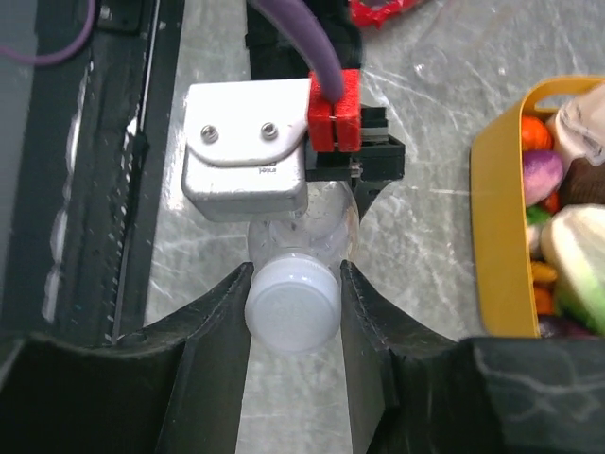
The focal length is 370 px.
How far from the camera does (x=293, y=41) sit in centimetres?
8.9

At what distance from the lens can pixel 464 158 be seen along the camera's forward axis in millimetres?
493

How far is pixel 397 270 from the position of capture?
46.4cm

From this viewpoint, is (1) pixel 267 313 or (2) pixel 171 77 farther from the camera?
(2) pixel 171 77

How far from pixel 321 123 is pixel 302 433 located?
422 millimetres

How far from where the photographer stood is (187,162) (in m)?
0.126

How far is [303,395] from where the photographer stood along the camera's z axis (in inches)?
17.06

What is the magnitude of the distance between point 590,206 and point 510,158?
3.60 inches

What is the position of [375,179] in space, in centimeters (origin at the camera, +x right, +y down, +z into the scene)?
(3.2, -2.2, 18.0)

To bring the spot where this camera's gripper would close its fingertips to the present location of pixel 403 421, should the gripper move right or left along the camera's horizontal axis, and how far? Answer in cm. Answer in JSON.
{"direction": "right", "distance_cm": 1.9}

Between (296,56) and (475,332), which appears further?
(475,332)

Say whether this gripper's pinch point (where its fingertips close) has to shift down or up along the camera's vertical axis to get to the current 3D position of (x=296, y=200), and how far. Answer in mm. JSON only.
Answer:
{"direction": "up", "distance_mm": 27}

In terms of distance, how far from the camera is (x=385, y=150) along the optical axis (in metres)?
0.171

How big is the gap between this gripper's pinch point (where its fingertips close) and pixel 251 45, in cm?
12.5

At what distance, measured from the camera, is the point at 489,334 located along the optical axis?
0.468m

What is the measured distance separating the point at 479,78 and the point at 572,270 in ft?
0.945

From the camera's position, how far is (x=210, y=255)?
434mm

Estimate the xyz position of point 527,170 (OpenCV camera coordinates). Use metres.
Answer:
(0.229, -0.057, 0.386)

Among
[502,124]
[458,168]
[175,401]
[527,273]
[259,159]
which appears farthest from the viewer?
[458,168]

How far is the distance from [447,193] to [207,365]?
1.504ft

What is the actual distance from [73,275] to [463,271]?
18.34 inches

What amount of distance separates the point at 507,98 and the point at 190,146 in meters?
0.521

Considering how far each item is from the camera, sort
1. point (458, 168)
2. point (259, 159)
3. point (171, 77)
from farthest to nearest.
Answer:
point (458, 168), point (171, 77), point (259, 159)

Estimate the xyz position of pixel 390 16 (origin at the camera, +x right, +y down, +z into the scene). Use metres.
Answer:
(0.103, -0.264, 0.467)

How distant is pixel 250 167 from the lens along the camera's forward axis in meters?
0.125

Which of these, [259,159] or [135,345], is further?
[259,159]

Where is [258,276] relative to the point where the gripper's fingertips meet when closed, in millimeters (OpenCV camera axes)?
(-12, -1, -20)
